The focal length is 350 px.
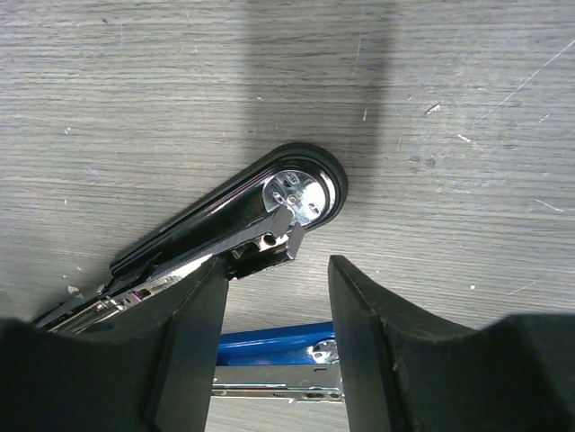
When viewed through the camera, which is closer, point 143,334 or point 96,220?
point 143,334

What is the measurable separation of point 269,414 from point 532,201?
259mm

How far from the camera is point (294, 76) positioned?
13.7 cm

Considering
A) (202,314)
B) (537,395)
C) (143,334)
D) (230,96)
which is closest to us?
(537,395)

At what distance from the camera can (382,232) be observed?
0.559ft

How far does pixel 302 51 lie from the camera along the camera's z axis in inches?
5.18

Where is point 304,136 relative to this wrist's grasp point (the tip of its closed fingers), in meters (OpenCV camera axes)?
(0.011, -0.053, 0.001)

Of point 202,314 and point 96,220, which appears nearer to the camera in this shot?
point 202,314

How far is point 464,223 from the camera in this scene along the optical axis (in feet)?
0.520

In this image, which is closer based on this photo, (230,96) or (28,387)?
(28,387)

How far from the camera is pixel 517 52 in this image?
0.387ft

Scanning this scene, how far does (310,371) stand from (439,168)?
135 mm

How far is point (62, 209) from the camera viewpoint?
206mm

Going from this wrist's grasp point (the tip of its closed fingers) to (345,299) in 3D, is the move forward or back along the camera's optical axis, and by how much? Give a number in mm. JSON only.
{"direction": "back", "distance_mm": 42}

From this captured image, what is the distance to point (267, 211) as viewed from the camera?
0.547 feet

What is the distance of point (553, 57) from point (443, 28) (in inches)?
1.48

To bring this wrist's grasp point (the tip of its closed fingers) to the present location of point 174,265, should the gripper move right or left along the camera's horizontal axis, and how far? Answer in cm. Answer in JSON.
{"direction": "left", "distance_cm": 5.4}

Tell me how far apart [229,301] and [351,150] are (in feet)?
0.412

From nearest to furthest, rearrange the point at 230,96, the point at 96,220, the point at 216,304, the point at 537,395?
the point at 537,395 < the point at 216,304 < the point at 230,96 < the point at 96,220

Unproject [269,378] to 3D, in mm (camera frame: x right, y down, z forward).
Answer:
(-8, 97, 215)

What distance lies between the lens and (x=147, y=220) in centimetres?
19.7

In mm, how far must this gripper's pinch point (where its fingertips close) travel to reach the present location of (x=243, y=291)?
74

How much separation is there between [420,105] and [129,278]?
171 mm

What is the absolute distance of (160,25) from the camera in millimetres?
136

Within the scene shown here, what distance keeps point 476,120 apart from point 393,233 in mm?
61

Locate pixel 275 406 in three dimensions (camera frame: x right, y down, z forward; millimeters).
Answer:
(-6, 153, 289)

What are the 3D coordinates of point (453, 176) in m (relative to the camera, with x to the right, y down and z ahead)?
(0.072, -0.018, 0.147)
